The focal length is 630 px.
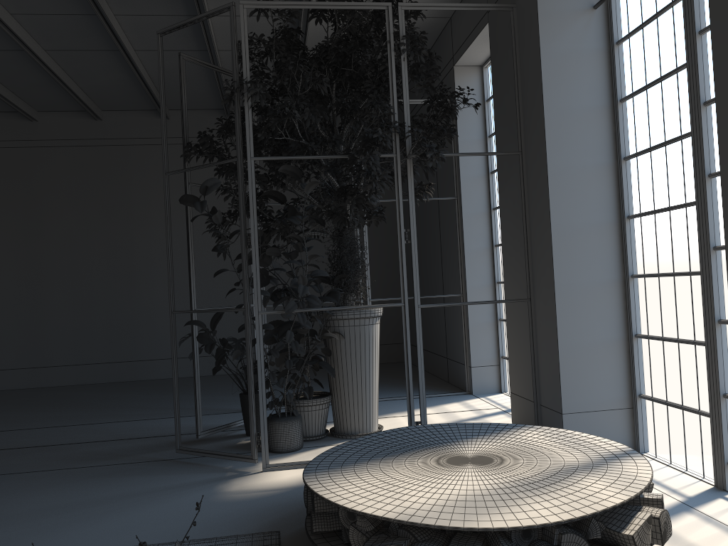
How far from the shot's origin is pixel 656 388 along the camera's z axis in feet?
14.0

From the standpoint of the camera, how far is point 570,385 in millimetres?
4454

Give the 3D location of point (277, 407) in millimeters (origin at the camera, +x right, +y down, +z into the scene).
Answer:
(-695, 1078, 5070)

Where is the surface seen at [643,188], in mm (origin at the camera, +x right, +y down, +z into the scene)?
(1912, -576, 4310)

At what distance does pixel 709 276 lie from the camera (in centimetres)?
365

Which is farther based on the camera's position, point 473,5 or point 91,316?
point 91,316

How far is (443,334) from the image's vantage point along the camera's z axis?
8.27 meters

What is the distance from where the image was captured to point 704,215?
3670mm

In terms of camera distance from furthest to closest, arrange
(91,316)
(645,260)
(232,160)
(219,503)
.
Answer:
(91,316) > (232,160) > (645,260) > (219,503)

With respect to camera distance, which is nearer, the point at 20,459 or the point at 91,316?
the point at 20,459

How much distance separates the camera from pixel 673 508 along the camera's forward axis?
11.1 feet

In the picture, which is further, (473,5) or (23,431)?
(23,431)

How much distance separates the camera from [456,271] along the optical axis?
24.7ft

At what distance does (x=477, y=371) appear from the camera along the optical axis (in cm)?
716

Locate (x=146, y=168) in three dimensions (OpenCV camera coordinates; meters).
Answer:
(-3.49, -1.67, 10.13)

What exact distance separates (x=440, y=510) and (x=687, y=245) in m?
2.44

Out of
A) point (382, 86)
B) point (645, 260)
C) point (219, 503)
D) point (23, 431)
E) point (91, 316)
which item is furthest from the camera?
point (91, 316)

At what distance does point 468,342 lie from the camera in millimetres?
7214

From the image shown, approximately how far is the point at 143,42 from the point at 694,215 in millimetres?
6362

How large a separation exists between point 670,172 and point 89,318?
344 inches

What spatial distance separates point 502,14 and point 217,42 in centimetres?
384

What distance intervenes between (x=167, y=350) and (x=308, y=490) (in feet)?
24.6

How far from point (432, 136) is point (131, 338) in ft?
21.8
